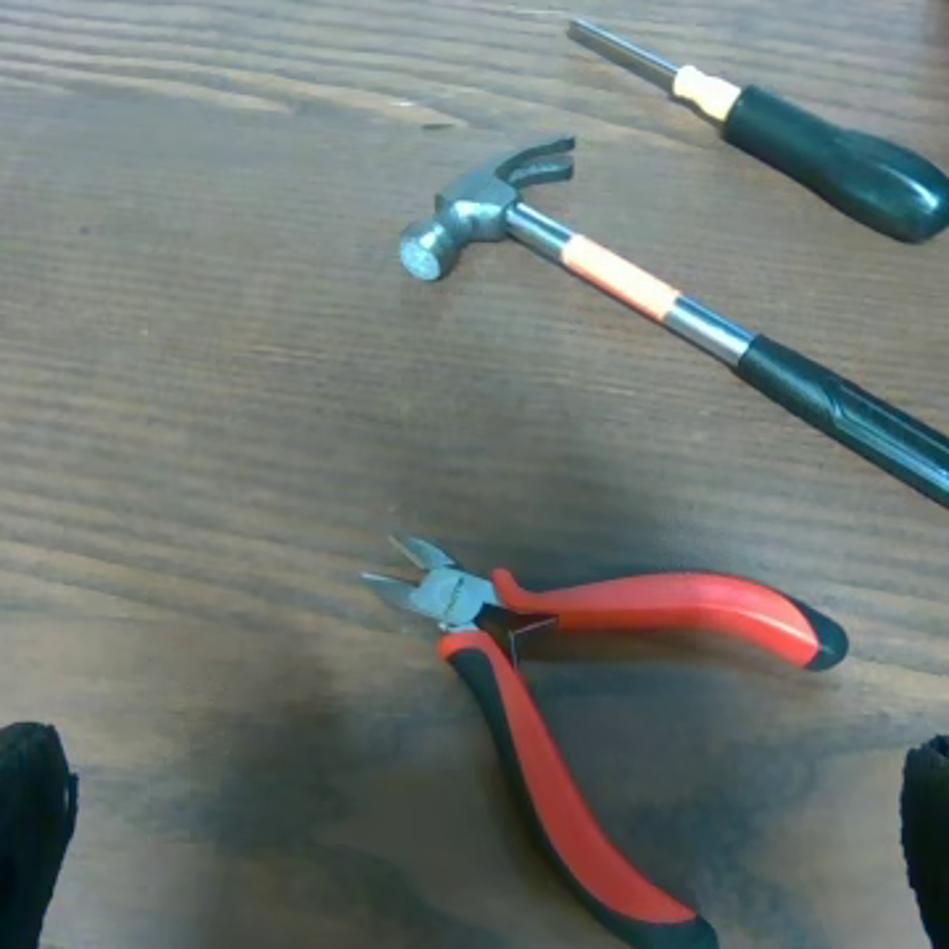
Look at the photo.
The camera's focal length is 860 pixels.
Which is horizontally closer to the image's left edge, the red pliers at (699,602) or the screwdriver at (858,170)? The red pliers.
To close the horizontal gap between the screwdriver at (858,170) and the gripper by moving only the screwdriver at (858,170), should it be shifted left or right? Left.
Cutting away the image from the top down, is the screwdriver at (858,170) gone before the red pliers at (699,602)? Yes.
If objects were handed over in order from the top of the image to the bottom, which of the screwdriver at (858,170) or the red pliers at (699,602) would be handed over first? The screwdriver.
Would it be wrong to say the gripper is to the right of the red pliers at (699,602) in the wrist camera image? Yes.
